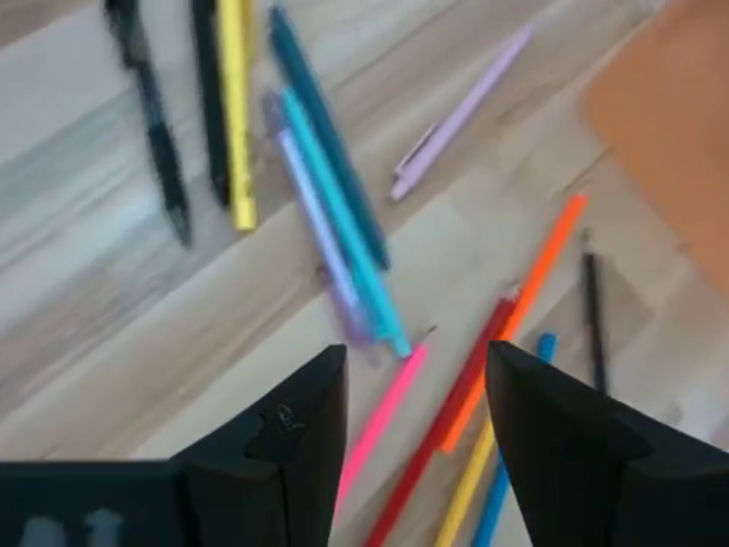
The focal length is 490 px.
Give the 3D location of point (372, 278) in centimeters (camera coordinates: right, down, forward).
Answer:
(0.4, 0.3, 23.7)

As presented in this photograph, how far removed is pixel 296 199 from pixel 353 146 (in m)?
0.041

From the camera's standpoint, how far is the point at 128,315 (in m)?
0.214

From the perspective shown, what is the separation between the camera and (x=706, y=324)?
29.0 centimetres

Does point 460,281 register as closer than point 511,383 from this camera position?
No

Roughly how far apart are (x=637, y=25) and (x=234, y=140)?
10.55 inches

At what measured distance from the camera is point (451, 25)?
27.8 cm

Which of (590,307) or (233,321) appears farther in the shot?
(590,307)

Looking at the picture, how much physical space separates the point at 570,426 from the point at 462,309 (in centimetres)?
18.6

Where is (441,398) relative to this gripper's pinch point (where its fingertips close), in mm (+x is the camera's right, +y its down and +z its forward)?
(27, 42, 133)

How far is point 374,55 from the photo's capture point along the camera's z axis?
10.36 inches

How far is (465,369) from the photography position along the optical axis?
246 mm

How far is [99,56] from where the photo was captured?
22.8 centimetres

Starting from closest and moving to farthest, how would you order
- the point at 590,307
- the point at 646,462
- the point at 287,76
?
the point at 646,462 → the point at 287,76 → the point at 590,307

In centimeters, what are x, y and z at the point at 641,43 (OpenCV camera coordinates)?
(17.7, -14.7, 31.1)

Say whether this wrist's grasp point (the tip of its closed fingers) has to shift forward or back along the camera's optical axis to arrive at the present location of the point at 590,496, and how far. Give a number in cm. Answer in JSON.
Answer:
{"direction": "back", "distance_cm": 4.5}

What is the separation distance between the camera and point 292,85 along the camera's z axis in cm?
24.9

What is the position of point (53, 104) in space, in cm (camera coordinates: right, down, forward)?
(-13.9, -7.6, 22.0)

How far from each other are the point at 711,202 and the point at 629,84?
0.091m

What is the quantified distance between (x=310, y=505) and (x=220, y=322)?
0.164 m

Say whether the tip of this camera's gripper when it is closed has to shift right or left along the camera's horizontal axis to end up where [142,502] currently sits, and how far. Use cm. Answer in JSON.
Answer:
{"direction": "left", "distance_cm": 2.8}

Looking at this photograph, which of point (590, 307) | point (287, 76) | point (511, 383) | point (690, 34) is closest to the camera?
point (511, 383)

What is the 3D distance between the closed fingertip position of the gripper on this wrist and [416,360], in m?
0.136

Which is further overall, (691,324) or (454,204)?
(691,324)

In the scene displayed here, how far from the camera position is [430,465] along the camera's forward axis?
0.236 meters

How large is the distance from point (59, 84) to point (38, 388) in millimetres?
134

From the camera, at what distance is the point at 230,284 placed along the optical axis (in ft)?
0.744
